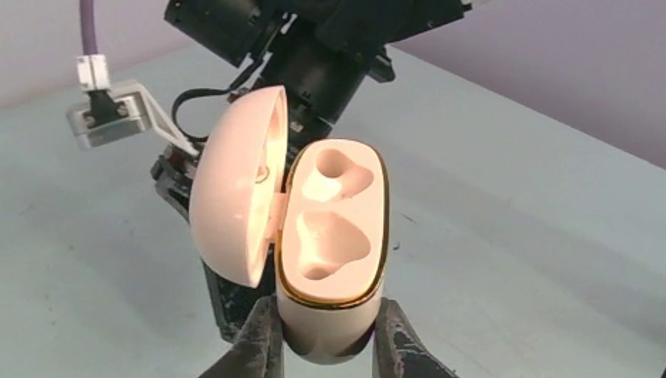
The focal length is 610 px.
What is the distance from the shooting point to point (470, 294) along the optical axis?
0.541m

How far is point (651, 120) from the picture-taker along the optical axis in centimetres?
78.4

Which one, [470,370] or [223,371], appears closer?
[223,371]

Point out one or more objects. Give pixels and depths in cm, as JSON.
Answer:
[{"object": "beige charging case", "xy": [334, 250], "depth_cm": 12.5}]

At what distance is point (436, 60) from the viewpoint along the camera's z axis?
957 mm

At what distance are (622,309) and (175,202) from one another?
42.2cm

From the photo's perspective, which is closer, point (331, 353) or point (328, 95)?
point (331, 353)

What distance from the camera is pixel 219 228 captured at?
0.113 meters

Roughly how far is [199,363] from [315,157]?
35.6 centimetres

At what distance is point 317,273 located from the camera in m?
0.122

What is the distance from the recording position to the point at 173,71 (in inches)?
32.24

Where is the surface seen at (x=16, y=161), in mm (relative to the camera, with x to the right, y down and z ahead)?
(-322, -27, 628)

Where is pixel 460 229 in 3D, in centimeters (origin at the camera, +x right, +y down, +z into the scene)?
(12.9, 4.1, 61.2)

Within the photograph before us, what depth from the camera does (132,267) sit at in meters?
0.526

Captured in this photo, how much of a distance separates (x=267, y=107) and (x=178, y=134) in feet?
0.784

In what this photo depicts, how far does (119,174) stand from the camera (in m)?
0.628

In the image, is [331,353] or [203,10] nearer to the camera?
[331,353]

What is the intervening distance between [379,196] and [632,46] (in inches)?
29.56
